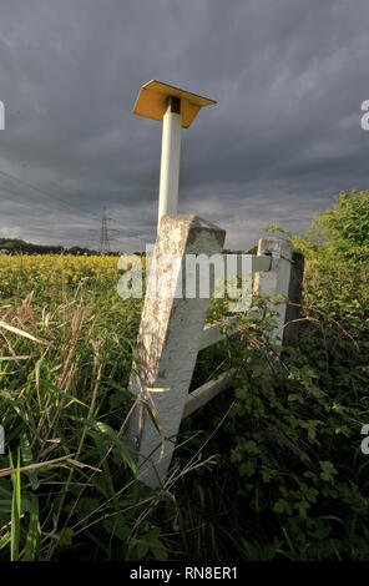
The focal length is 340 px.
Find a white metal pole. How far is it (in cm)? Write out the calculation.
Location: (170, 160)
Edges: (158, 226), (175, 97)
Size in the image = sqrt((175 - 158)**2 + (226 - 97)**2) = 130 px
True size ~ 85.0 cm
Distance = focal length * true size / size in the image = 340 * 85.0 / 130 = 222.3 cm
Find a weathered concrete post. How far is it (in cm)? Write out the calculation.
Location: (168, 343)
Edges: (146, 483), (188, 216)
Size in the image = sqrt((188 - 146)**2 + (483 - 216)**2) = 270 px
True size ~ 99.7 cm
Distance = focal length * true size / size in the image = 340 * 99.7 / 270 = 125.5 cm
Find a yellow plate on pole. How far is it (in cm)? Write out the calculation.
Location: (158, 101)
Edges: (137, 99), (216, 102)
Size in the image = sqrt((216 - 137)**2 + (102 - 99)**2) = 79 px
True size ~ 53.2 cm
Distance = focal length * true size / size in the image = 340 * 53.2 / 79 = 229.0 cm
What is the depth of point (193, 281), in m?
1.177
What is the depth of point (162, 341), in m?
1.212
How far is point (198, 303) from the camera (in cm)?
123.0
